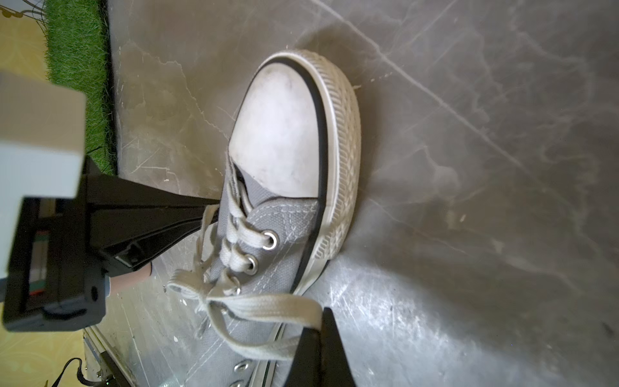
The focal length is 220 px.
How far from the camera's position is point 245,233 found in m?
0.11

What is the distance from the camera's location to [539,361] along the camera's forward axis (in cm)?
8.6

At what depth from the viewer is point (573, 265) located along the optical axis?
0.08 m

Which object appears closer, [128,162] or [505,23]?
[505,23]

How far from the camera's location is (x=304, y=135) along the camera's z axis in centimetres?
9.3

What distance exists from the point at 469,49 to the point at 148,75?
328mm

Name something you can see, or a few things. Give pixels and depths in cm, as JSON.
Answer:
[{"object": "white toe cap", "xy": [281, 134], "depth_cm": 9.6}]

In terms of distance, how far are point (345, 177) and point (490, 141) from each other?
0.201 ft

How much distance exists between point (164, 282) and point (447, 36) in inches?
13.86

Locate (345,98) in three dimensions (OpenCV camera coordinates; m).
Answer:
(0.013, -0.038, 0.094)

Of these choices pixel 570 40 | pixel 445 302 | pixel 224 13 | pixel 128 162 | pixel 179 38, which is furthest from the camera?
pixel 128 162

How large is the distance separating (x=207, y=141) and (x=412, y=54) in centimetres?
17.8

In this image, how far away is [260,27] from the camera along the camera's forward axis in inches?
6.16

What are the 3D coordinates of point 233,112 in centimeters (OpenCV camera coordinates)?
(-6.7, -6.3, 17.8)

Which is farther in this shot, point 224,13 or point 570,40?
point 224,13

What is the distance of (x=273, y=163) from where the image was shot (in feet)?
0.33

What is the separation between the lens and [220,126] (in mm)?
190

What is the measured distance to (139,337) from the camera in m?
0.34
